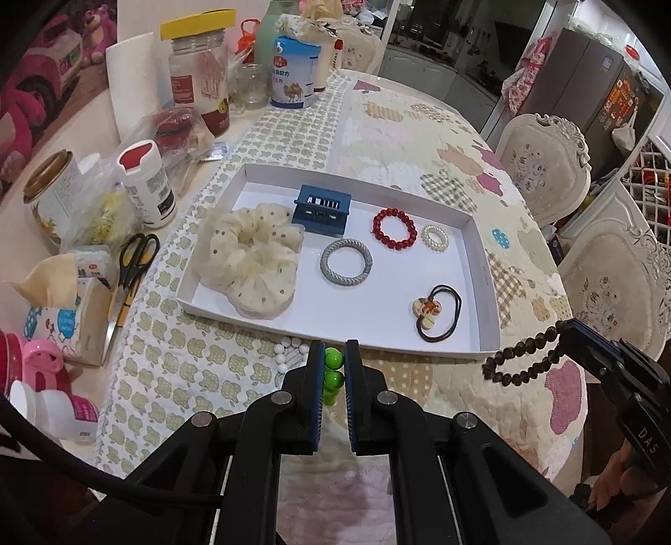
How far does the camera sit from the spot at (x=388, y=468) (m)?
~0.191 metres
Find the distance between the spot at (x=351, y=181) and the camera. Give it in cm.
~32.4 centimetres
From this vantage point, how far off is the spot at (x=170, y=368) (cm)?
~20.0 centimetres
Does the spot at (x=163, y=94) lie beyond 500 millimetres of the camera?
no
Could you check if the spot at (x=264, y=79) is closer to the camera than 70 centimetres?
yes
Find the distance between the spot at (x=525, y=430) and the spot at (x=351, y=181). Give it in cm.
~40.7 centimetres
